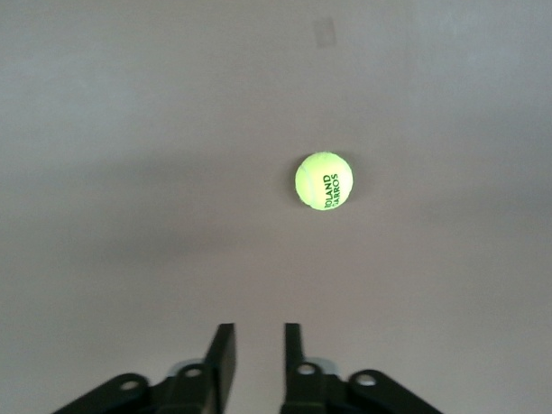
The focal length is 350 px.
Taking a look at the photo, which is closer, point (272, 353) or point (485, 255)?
point (485, 255)

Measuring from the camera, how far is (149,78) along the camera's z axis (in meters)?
0.422

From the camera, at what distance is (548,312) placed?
19.40 inches

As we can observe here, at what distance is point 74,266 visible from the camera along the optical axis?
0.500 meters

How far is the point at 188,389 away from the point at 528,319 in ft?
1.858

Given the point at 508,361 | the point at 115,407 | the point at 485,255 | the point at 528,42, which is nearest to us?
the point at 115,407

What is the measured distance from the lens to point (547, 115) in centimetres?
41.5

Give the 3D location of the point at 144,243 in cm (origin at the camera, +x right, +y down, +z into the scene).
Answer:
(-18.2, 5.1, 48.6)

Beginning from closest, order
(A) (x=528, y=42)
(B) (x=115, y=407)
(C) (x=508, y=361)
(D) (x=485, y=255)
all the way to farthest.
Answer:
(B) (x=115, y=407) → (A) (x=528, y=42) → (D) (x=485, y=255) → (C) (x=508, y=361)

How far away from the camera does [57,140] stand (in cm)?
44.8

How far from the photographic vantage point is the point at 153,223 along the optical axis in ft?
1.563

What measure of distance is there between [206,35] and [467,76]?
309 mm

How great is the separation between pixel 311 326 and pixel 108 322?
30.6 centimetres

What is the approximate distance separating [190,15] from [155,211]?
0.244 metres

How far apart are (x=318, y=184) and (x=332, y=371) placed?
0.312 meters

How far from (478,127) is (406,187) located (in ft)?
0.363

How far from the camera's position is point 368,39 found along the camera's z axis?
400 mm

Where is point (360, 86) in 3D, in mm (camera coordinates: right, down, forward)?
(101, -144, 415)

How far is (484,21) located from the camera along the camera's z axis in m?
0.389

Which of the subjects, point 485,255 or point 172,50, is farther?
point 485,255

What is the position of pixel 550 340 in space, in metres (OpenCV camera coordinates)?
(0.410, 0.199, 0.506)

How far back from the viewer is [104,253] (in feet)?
1.615

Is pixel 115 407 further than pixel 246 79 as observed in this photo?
No
